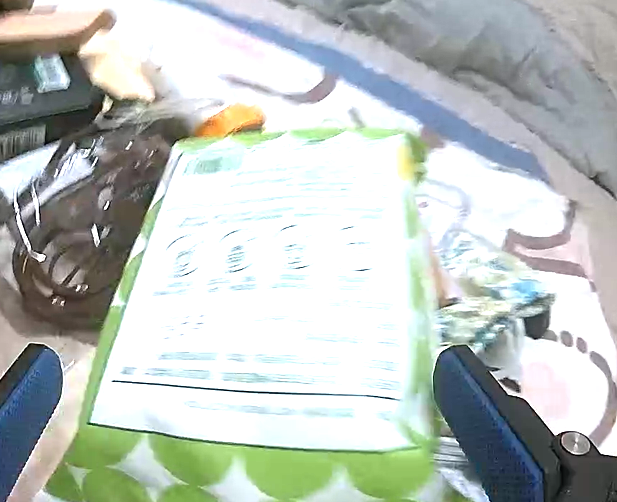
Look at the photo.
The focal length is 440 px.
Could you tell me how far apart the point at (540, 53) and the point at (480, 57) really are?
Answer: 10.6 centimetres
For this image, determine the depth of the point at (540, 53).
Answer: 53.6 centimetres
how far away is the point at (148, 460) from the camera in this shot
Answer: 10.6 centimetres
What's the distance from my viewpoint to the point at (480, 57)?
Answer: 53.5 centimetres
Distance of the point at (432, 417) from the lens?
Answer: 11.0 centimetres
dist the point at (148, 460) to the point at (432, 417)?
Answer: 7.8 centimetres
